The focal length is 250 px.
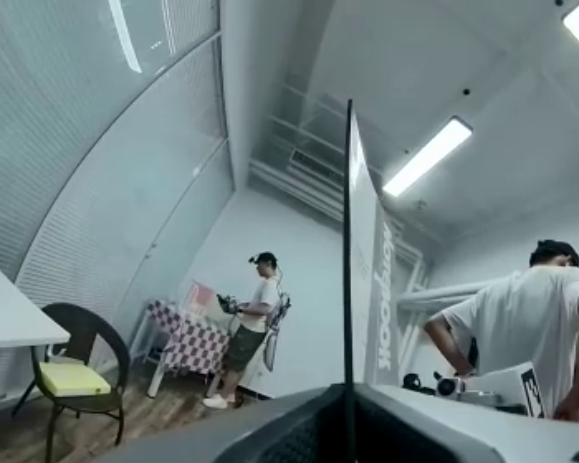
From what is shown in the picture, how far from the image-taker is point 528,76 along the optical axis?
4.037 ft

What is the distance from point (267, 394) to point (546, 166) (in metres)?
4.038

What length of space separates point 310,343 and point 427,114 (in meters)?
2.967

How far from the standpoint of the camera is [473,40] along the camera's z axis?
1.335 meters

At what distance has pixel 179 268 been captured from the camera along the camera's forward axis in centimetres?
279.0

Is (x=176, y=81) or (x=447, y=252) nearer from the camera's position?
(x=176, y=81)

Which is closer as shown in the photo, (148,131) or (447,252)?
(148,131)

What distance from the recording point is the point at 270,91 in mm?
2574

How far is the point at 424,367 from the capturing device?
255.0 centimetres

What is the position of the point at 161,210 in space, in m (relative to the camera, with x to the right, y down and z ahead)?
(-1.005, -0.171, 1.929)

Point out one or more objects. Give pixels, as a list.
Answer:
- notebook (349,275)

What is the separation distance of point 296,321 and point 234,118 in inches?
94.33

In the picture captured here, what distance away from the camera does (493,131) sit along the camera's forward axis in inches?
70.20

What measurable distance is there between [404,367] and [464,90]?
330.6 cm

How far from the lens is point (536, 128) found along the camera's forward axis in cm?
146.5

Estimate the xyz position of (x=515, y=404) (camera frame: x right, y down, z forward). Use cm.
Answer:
(18.8, 14.9, 12.8)

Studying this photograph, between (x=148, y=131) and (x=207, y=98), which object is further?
(x=207, y=98)

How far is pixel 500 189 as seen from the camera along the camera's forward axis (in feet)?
7.170
